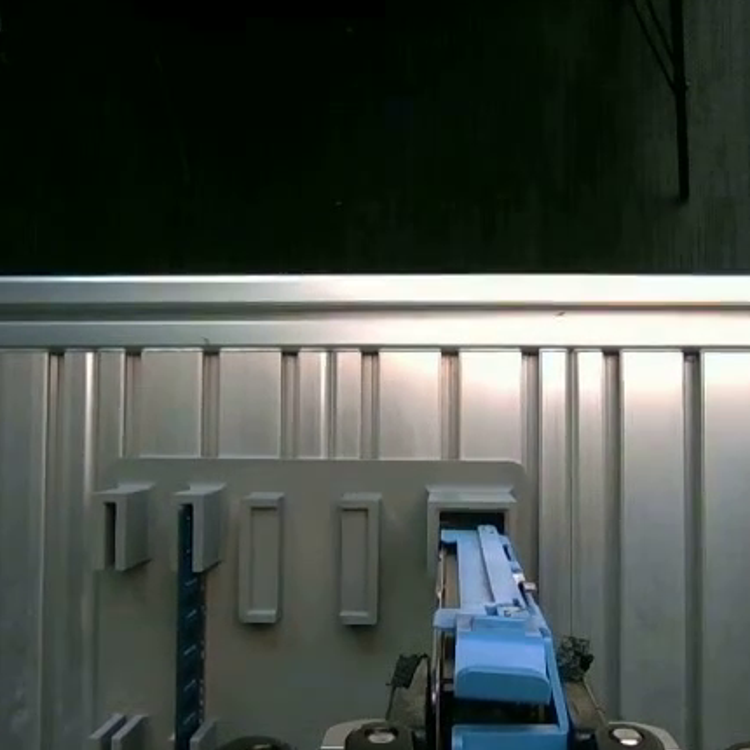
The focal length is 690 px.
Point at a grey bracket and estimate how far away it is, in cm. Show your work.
Location: (121, 550)
Endpoints: (122, 484), (122, 571)
Size in the image = 571 - 484 = 87 px
Physical size ≈ 3.9 cm
Depth = focal length * physical size / size in the image = 690 * 3.9 / 87 = 30.9 cm
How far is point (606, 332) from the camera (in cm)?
33.9
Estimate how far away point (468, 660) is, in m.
0.132
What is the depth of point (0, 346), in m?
0.341
